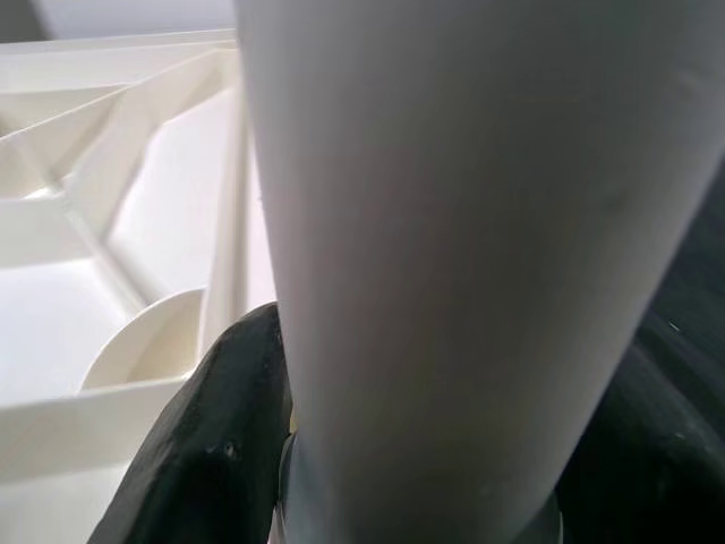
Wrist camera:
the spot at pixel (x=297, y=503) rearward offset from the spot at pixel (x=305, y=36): 0.8 in
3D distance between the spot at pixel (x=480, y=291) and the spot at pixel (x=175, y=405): 1.7 in
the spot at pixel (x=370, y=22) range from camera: 1.5 in
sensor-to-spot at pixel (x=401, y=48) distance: 1.6 in
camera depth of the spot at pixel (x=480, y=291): 2.0 in
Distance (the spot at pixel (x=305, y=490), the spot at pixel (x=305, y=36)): 2.2 in
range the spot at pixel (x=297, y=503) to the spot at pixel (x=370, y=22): 2.4 in
